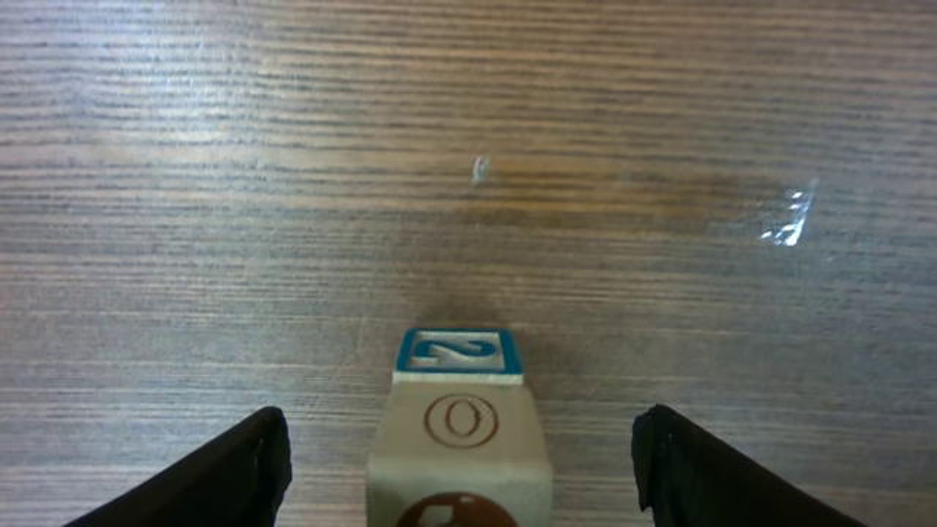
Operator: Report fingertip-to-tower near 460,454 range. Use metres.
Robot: From the end effector fingertips to the tower near 460,454 it is 0.018 m.
